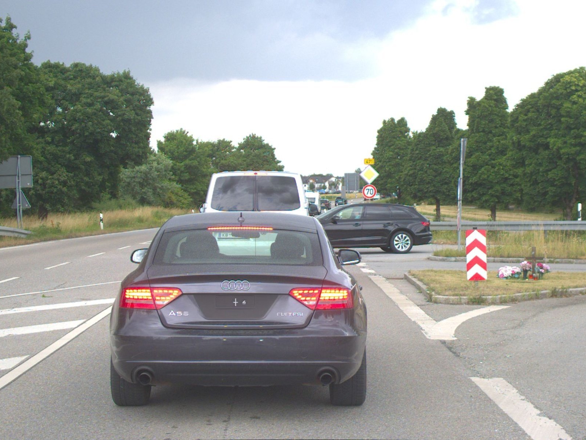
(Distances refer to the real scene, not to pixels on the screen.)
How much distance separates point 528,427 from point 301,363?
1.66m

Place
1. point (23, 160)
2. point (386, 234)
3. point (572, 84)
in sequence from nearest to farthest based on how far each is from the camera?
point (386, 234)
point (23, 160)
point (572, 84)

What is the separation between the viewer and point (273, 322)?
8.09m

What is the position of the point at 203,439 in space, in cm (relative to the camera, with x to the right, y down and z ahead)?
(-56, 137, 790)

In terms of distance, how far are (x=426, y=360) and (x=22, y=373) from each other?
3730mm

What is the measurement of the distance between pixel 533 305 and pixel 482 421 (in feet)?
30.9

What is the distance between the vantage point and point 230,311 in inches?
319

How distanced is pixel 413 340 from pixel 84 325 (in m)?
3.96

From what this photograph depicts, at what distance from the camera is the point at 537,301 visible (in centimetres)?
1838

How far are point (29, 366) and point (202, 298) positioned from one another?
365 cm

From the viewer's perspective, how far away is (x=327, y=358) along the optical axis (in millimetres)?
8016

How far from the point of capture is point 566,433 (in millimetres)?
8230

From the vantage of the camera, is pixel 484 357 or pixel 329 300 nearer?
pixel 329 300

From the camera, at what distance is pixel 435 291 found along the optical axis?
19.2m

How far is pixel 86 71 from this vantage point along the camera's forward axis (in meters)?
78.8

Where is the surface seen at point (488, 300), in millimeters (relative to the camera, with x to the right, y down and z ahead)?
(2764, 1125, 17718)

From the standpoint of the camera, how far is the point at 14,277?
2375cm

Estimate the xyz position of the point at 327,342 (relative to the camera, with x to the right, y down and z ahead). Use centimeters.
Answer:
(22, 78, 808)

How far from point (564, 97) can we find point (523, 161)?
4.74 metres

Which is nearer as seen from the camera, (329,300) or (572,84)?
(329,300)

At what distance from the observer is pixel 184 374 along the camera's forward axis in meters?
8.04

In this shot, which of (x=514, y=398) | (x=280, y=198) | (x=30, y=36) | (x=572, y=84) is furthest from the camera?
(x=572, y=84)

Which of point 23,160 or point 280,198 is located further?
point 23,160
